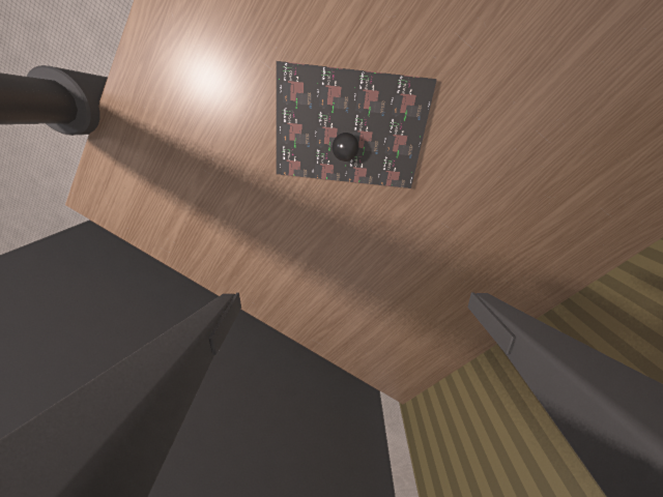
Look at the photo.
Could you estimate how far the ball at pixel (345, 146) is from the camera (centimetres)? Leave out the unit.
36.1
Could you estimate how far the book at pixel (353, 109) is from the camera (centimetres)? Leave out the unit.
37.5
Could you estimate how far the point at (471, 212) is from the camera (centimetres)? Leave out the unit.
45.2
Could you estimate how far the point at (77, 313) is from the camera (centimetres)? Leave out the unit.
44.2
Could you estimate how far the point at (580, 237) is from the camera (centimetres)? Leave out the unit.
46.6
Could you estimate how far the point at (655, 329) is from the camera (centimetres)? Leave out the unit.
40.1
